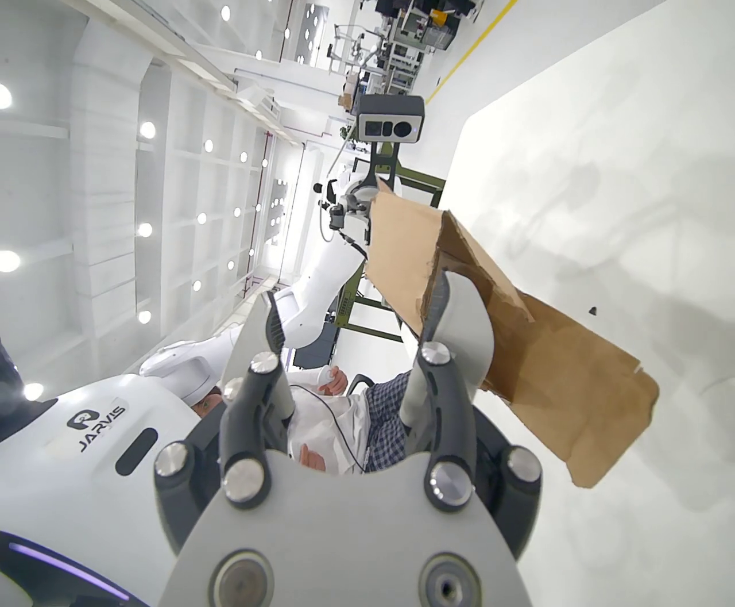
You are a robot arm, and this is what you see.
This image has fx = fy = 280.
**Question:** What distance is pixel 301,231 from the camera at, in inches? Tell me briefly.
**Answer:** Pixel 301,231 has a depth from the camera of 253.0 in.

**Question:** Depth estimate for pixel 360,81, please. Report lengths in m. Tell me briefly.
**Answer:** From the viewpoint of this photo, pixel 360,81 is 4.342 m away.

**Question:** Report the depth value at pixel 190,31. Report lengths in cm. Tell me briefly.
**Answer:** The z-distance from the camera to pixel 190,31 is 364.0 cm.

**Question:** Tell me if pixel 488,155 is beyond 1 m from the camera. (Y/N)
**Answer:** N

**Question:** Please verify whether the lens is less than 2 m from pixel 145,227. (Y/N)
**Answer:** N

